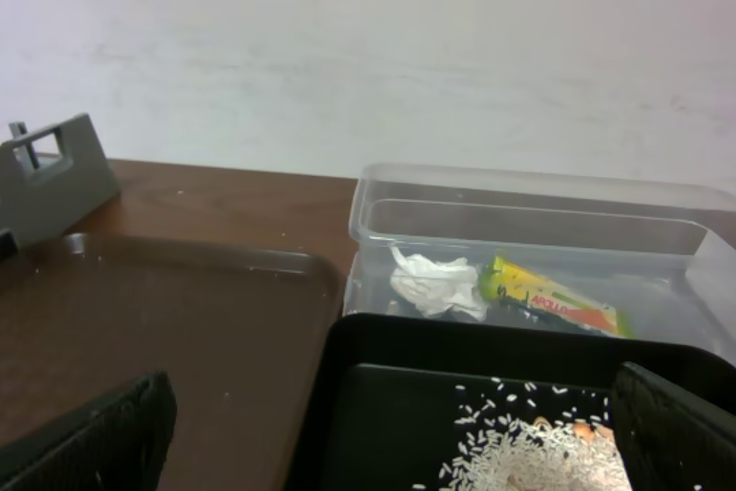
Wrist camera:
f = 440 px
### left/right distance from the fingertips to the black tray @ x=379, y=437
Close to 0.3 centimetres left.

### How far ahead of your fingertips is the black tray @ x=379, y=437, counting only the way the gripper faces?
Around 12.6 centimetres to go.

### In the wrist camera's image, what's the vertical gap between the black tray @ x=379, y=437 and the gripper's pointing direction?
Moving 15.0 centimetres down aligns it.

